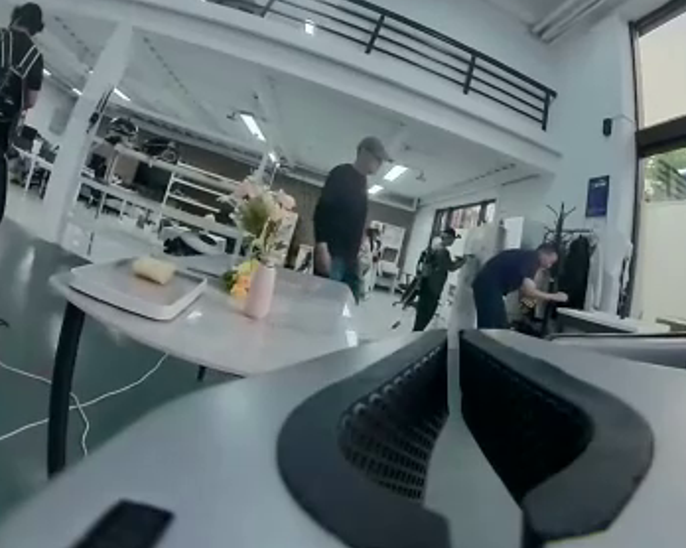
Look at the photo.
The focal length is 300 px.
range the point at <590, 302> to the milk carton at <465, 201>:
Milk carton not found
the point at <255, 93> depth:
3.79 metres
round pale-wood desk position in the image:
Not in view
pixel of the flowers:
<261, 211>
